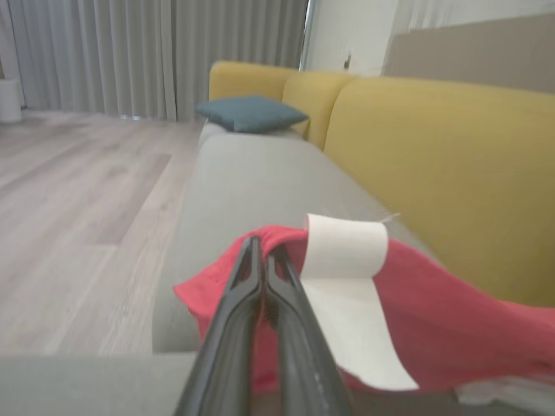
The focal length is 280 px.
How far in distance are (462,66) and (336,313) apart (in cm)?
127.6

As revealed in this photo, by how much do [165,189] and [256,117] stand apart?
0.641 m

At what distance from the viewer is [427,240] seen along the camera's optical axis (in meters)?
0.687

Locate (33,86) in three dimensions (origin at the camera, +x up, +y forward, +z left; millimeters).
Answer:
(1345, 2908, 2670)

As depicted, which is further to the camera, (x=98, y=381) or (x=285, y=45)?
(x=285, y=45)

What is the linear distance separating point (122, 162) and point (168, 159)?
30.6 cm

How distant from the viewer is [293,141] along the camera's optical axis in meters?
1.389

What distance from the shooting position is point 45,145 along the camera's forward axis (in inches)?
76.22

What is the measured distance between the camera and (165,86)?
3149 mm

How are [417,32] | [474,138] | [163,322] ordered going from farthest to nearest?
[417,32] > [474,138] > [163,322]

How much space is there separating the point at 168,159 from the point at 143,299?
144.0 centimetres

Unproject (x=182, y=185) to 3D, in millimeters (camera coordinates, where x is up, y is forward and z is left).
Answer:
(131, 1637, 556)

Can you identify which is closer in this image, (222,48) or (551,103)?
(551,103)

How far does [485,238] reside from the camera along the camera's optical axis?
1.797 ft

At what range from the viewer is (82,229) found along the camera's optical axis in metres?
1.082

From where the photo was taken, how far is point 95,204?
50.38 inches

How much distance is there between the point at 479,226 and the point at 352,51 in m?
1.756

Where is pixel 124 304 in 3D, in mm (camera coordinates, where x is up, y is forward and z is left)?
(-281, 778, 446)

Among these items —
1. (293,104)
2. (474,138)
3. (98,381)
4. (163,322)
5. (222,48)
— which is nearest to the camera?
(98,381)

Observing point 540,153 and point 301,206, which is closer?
point 540,153

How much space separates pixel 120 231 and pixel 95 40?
2.844m

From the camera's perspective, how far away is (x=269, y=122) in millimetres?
1477

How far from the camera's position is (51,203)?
1229 mm
